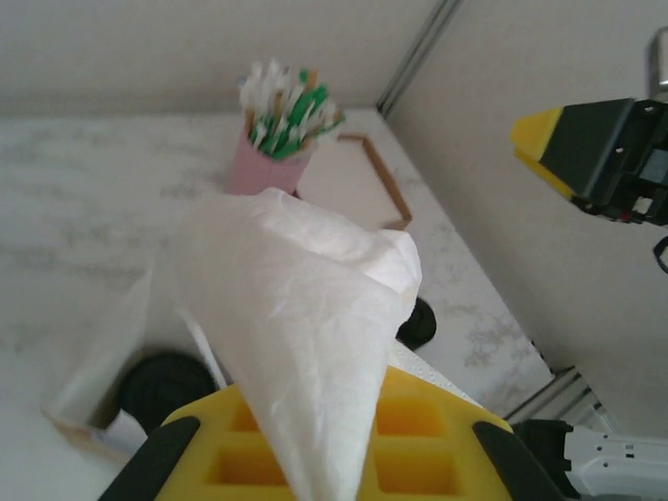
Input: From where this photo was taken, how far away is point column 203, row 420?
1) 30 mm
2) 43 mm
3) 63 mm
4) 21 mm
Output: 3
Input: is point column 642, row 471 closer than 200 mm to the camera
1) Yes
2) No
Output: 2
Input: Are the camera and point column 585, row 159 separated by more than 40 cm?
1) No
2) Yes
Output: 1
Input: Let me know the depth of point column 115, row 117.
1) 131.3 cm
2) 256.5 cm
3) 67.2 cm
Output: 3
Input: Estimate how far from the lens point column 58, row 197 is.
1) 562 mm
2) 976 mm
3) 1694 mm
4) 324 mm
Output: 1
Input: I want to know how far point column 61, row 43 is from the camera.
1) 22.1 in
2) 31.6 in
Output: 1
